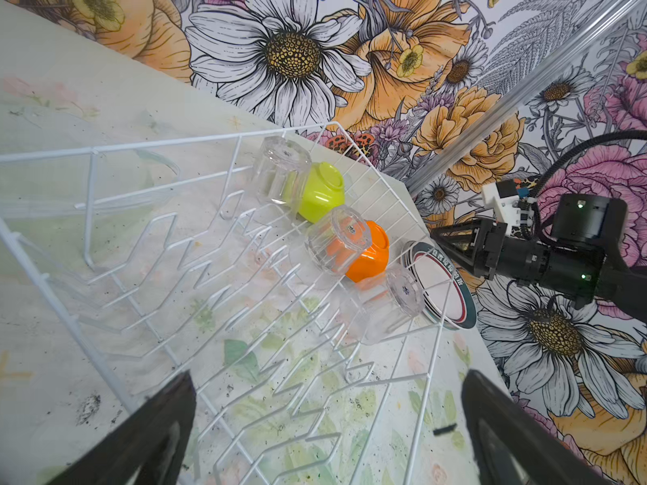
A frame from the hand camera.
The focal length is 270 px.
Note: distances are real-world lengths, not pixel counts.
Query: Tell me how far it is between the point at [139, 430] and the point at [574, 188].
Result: 851 mm
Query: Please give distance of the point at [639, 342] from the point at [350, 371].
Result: 602 mm
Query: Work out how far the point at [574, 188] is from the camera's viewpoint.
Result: 617 mm
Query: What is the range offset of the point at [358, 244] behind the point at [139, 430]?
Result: 263 mm
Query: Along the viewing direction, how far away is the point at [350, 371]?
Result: 377 mm
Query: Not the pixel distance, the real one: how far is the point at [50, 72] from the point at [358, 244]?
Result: 421 mm
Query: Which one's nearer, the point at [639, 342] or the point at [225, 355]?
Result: the point at [225, 355]
